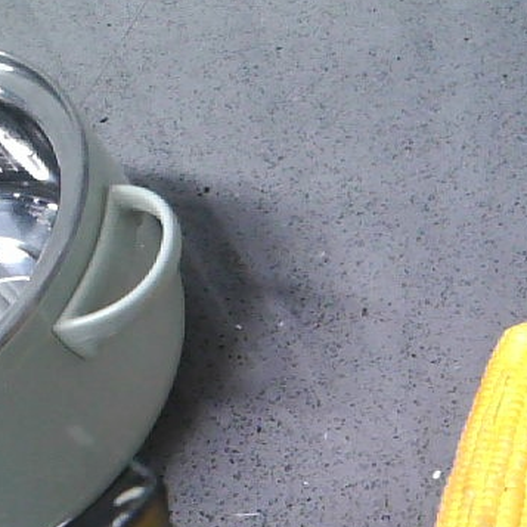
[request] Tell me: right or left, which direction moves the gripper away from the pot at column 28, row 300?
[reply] right
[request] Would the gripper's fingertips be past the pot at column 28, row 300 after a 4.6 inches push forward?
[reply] nope
